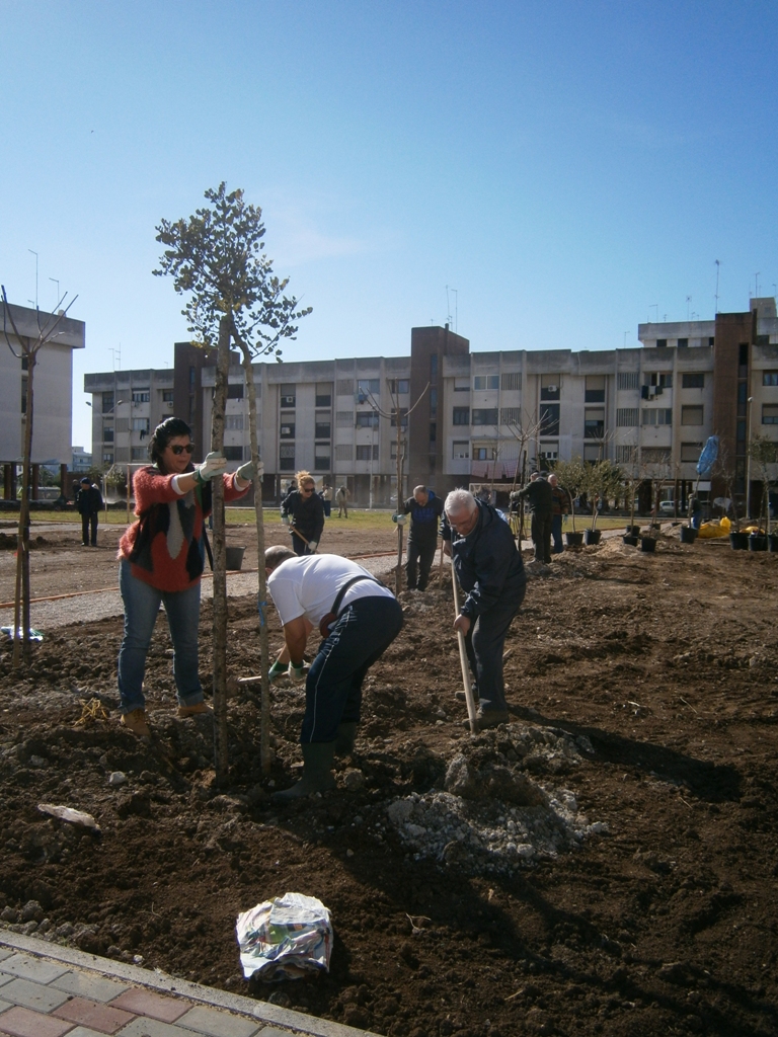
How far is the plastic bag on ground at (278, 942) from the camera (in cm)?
271.7
